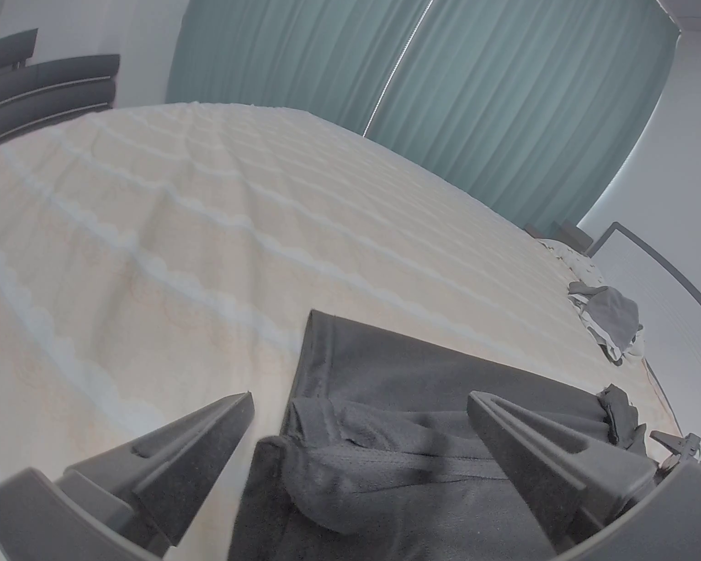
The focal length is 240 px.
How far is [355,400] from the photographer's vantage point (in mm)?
118

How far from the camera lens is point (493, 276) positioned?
1.175ft

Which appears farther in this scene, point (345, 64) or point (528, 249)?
point (345, 64)

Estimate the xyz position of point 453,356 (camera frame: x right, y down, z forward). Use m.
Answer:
(0.082, 0.061, 0.174)

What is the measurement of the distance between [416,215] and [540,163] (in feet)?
5.13

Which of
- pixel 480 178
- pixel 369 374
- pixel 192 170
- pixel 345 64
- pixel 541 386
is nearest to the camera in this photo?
pixel 369 374

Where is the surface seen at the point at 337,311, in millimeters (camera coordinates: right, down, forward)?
(-9, 22, 164)

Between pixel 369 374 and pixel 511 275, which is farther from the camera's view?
pixel 511 275

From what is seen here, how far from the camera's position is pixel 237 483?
72 mm

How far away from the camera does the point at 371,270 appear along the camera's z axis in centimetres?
21.9

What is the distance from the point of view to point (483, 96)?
1080mm

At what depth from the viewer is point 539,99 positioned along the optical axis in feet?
3.21

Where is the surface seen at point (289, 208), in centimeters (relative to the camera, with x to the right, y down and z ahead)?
(-6.4, -7.6, 23.9)

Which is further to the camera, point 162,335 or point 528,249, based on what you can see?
point 528,249

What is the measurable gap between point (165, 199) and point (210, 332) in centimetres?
14.1

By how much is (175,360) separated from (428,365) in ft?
0.51

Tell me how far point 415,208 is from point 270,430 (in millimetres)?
439

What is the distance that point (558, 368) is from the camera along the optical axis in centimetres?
23.9

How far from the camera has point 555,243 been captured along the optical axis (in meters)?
1.11

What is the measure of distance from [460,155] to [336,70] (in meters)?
0.95

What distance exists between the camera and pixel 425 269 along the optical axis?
266 millimetres

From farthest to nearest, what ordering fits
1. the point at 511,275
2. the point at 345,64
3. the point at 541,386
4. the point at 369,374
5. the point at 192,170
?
1. the point at 345,64
2. the point at 511,275
3. the point at 192,170
4. the point at 541,386
5. the point at 369,374

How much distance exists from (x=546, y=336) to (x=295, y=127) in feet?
2.57
